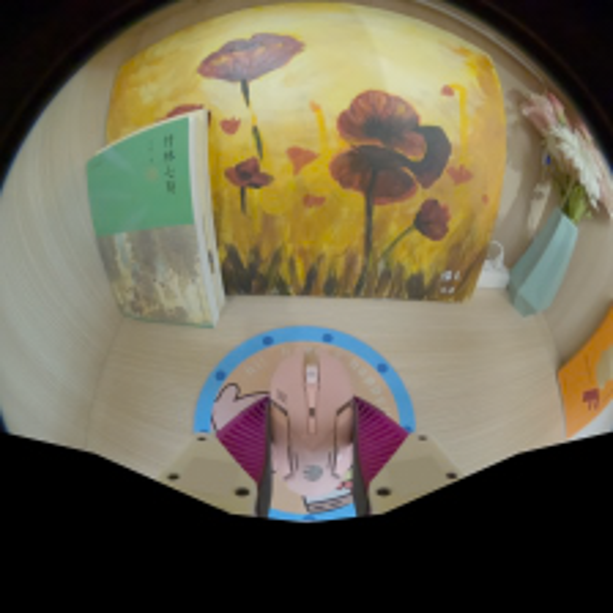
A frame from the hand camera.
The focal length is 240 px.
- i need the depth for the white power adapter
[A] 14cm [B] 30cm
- B
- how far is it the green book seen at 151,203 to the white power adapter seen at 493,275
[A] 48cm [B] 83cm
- A
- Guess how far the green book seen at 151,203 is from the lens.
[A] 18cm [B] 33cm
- A
